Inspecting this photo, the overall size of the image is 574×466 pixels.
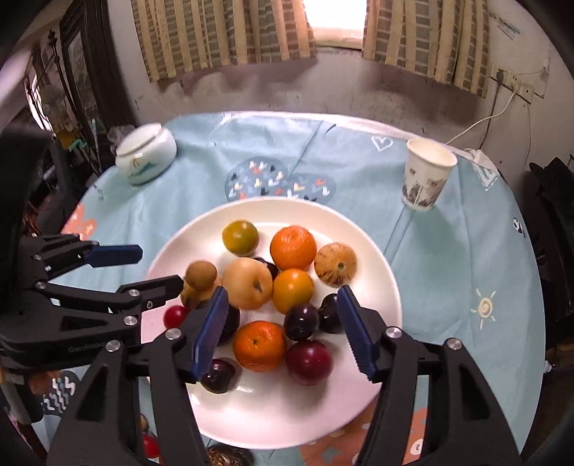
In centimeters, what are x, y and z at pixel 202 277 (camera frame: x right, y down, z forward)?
(-6.9, 3.7, 17.5)

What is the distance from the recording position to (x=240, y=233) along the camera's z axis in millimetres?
220

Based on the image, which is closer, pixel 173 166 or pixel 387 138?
pixel 387 138

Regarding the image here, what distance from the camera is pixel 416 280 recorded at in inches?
8.07

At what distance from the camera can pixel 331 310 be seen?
0.564ft

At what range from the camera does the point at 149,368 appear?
51 mm

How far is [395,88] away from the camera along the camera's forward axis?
634 mm

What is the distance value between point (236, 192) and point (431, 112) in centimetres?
84.9

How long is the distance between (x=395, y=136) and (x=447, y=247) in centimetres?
25.0

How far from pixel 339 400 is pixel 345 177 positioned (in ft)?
0.909

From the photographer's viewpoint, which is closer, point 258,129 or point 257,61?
point 258,129

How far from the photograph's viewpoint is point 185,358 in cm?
6.2

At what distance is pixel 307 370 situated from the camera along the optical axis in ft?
0.457

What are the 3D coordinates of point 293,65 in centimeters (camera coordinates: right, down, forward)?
(3.6, -68.6, 70.5)

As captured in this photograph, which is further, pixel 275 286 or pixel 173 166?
pixel 173 166

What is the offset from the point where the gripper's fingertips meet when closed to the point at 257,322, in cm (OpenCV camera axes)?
(-2.3, 3.6, 3.9)

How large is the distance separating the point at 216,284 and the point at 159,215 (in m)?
0.194

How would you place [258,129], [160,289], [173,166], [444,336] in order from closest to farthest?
[160,289] < [444,336] < [173,166] < [258,129]

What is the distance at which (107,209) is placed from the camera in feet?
1.096

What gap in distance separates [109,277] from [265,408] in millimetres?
270

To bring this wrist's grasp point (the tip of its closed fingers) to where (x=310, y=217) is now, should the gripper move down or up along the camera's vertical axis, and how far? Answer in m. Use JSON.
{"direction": "up", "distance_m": 0.055}

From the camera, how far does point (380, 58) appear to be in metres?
0.499

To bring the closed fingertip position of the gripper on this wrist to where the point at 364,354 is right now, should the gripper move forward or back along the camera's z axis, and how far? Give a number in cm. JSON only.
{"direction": "back", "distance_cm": 5.9}

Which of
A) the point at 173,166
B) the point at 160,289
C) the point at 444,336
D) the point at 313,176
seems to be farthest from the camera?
the point at 173,166

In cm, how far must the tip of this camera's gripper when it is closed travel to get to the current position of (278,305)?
6.2

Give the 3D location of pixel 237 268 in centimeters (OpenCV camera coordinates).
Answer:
(-3.5, 2.5, 15.8)

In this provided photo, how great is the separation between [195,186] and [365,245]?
27.3 centimetres
